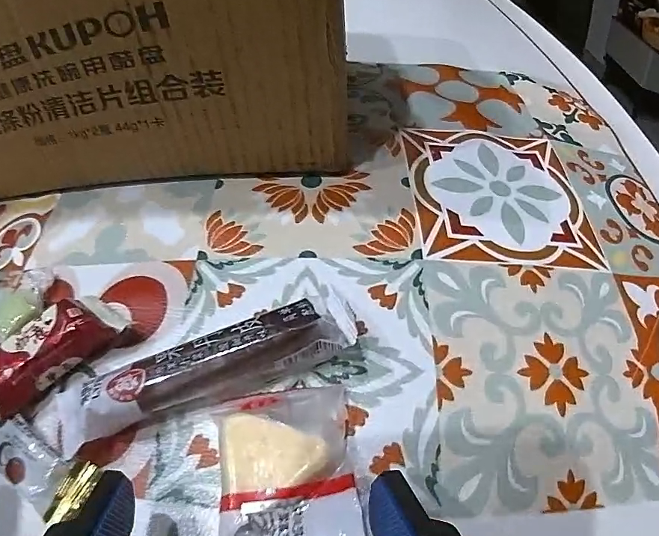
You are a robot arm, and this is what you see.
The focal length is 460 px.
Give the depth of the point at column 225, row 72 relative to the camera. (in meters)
about 0.170 meters

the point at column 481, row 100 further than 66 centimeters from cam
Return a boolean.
false

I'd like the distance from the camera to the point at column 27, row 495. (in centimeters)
about 11.1 centimeters

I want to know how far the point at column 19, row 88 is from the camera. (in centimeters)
about 16.5 centimeters

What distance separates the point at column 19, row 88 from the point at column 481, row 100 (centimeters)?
about 25.6 centimeters

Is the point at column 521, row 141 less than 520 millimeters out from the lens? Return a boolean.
true

